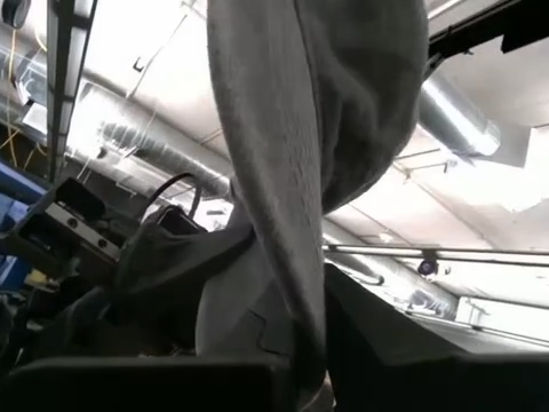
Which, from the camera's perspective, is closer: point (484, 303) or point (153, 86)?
point (153, 86)

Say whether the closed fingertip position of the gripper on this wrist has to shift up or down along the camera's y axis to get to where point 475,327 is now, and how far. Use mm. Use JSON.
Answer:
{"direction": "down", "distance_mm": 1641}

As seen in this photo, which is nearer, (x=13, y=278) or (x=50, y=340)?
(x=50, y=340)

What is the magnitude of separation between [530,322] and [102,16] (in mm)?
5842

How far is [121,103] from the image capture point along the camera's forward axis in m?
4.317

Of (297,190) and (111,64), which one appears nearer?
(297,190)

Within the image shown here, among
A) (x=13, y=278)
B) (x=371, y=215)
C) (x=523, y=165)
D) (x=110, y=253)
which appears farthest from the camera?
(x=371, y=215)

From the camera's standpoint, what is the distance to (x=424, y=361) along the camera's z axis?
44mm

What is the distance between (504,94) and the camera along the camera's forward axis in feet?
7.932

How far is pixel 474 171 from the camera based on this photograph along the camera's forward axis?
2.595 meters

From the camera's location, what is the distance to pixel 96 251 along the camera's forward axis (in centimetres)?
20.9

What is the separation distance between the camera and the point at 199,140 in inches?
186.31

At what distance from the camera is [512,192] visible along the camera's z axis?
257.3 centimetres

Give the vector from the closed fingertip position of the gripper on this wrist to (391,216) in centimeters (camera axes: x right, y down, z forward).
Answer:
(144.5, 11.5, 452.1)

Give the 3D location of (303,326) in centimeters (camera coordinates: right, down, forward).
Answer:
(0.6, 2.5, 7.8)

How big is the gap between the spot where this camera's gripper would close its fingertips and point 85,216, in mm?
171

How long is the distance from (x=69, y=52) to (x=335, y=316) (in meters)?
2.668

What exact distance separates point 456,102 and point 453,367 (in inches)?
98.51

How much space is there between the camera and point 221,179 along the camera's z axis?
192.80 inches

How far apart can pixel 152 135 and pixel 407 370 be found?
4745 millimetres

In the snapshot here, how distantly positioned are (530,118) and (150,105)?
3693mm

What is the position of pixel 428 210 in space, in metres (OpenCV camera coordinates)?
(1.719, 0.045, 4.169)

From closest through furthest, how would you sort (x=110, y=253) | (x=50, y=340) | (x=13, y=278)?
(x=110, y=253)
(x=50, y=340)
(x=13, y=278)

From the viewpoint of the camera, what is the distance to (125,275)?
0.203 meters

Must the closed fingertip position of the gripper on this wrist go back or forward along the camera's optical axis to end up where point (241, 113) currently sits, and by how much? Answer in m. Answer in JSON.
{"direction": "back", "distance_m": 0.032}

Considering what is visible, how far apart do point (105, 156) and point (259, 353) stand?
5.430m

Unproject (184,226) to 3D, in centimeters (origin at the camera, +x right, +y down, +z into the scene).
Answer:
(-7.2, 1.6, 29.5)
